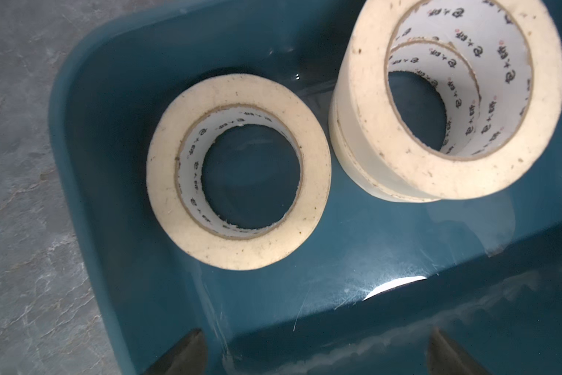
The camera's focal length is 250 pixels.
Tell me how far into the scene the roll at (228, 101) sits, measured from the camera.
A) 156 mm
B) 671 mm
C) 323 mm
D) 75 mm
=> A) 156 mm
Does the hand's line of travel pass the roll at (228, 101) at a distance of 40 mm or less?
A) Yes
B) No
=> B) No
Looking at the gripper, is the shallow dark teal plastic tray at (538, 259) off to its left or its right?
A) right
B) left
=> A) right
How far ahead, along the approach direction, is the shallow dark teal plastic tray at (538, 259) from the gripper fingers?
A) 103 mm
B) 66 mm
=> A) 103 mm
